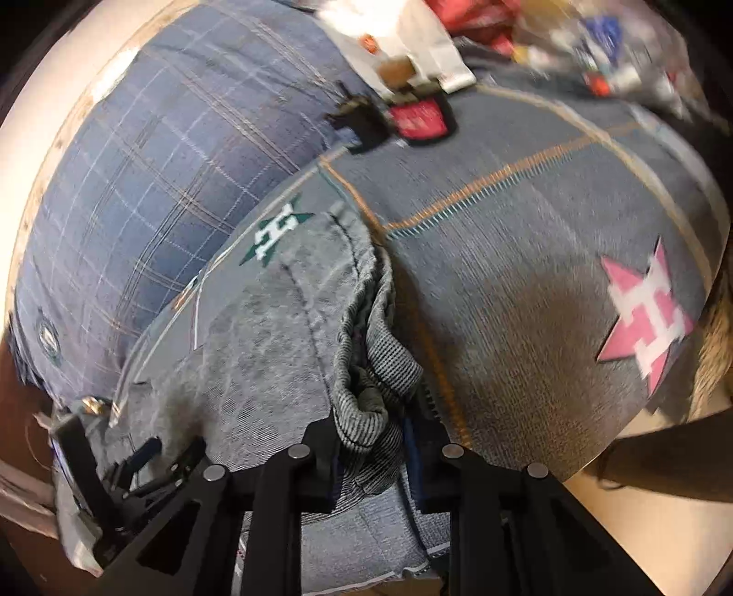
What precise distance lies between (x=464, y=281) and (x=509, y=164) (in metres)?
0.117

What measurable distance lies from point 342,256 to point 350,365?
0.107m

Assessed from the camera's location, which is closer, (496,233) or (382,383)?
(382,383)

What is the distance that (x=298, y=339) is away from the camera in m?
0.189

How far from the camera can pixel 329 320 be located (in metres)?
0.183

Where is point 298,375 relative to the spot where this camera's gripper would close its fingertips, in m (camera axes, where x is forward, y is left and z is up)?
(0.048, 0.049, -0.001)

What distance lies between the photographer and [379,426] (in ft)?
0.284

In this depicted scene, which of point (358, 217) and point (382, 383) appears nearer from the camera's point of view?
point (382, 383)

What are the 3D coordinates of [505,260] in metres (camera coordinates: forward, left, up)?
(0.158, -0.083, 0.036)

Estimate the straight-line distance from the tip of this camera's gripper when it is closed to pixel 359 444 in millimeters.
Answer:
45

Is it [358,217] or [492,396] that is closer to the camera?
[492,396]

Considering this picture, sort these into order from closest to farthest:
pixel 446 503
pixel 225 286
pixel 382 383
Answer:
pixel 446 503 → pixel 382 383 → pixel 225 286

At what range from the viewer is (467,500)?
2.21 inches

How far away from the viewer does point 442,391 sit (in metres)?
0.141

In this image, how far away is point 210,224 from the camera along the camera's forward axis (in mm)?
419

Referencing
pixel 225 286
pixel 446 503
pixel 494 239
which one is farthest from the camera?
pixel 225 286

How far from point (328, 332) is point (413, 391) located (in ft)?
0.291

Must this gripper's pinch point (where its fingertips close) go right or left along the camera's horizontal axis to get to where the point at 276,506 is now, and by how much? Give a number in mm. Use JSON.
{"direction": "left", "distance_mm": 24}

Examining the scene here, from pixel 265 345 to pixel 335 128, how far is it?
245 mm

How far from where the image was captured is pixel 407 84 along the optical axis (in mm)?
209

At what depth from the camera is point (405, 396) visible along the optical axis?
0.103m

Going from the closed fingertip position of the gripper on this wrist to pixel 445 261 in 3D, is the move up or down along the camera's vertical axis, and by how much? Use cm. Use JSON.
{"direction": "up", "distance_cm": 7.3}

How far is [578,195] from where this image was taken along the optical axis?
5.72 inches

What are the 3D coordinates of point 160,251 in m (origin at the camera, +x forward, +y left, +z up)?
(0.411, 0.399, 0.125)

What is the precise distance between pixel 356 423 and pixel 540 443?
0.305 ft

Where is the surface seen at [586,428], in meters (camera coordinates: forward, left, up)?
(0.099, -0.104, -0.053)

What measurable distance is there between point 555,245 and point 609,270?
40 millimetres
